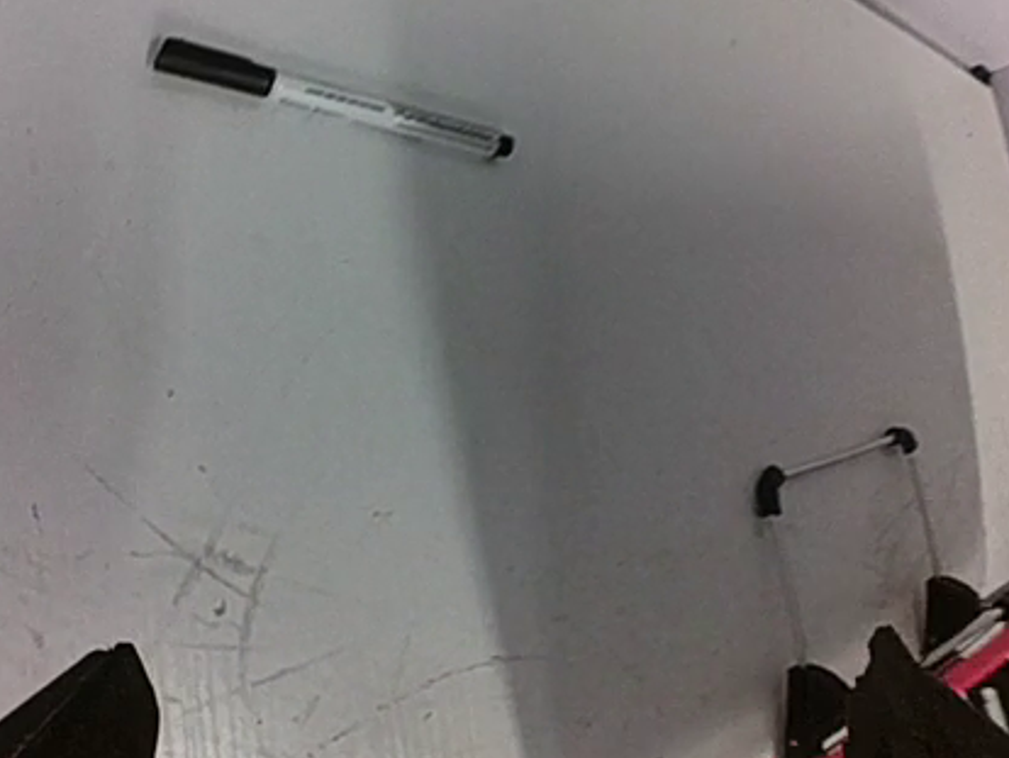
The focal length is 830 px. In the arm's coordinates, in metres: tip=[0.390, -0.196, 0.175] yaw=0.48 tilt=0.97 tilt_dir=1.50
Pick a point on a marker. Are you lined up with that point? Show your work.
Marker: at (327, 101)
Spot straight below the gripper: (162, 605)
Offset right in the image ≈ 0.039 m
Offset up in the image ≈ 0.176 m
Image right, in the arm's axes = (cos(yaw), sin(yaw)) = (cos(0.48), sin(0.48)) = (0.887, 0.462)
Image up, in the arm's axes = (-sin(yaw), cos(yaw)) = (-0.462, 0.887)
Move = offset right × image right + offset up × image up = 0.039 × (0.887, 0.462) + 0.176 × (-0.462, 0.887) = (-0.047, 0.174) m
New position = tip + move = (0.390, -0.196) + (-0.047, 0.174) = (0.343, -0.022) m
Length of the move = √((-0.047)² + 0.174²) = 0.180 m
Lined up (within 0.02 m)? 0.180 ≥ 0.02, so no
